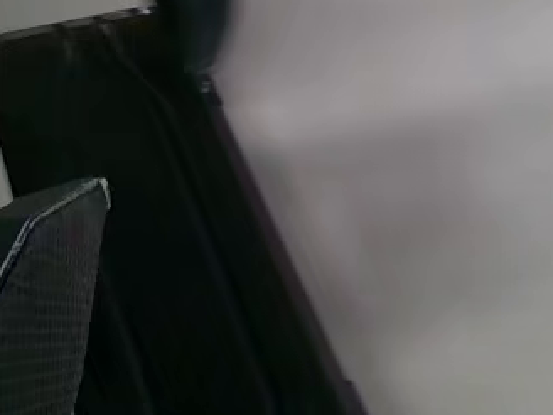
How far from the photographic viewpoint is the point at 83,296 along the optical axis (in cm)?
9.1

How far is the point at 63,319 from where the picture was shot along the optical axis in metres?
0.082

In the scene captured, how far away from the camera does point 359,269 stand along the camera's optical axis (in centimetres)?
24.2

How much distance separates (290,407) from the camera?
215 millimetres

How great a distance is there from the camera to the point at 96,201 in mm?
98

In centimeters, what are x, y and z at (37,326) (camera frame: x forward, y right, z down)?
(7.4, -2.6, 1.3)

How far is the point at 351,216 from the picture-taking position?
25.4 centimetres

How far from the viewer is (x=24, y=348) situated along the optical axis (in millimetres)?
70

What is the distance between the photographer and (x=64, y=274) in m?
0.083

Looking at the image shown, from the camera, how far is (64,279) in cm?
8.3
